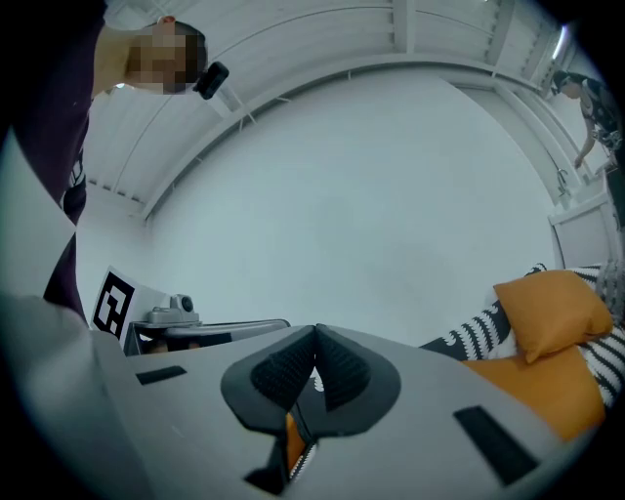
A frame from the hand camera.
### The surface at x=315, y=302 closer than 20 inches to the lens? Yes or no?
no

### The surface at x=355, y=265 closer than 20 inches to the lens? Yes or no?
no

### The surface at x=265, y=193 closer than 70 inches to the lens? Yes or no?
yes

